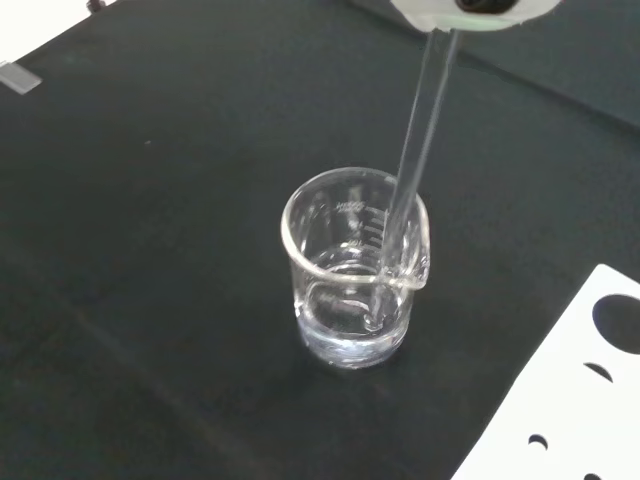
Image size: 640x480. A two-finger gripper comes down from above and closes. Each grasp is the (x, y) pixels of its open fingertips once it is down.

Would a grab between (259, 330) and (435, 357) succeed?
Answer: No

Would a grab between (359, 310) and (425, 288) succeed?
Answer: No

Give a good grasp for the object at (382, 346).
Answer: [[394, 142], [465, 144]]

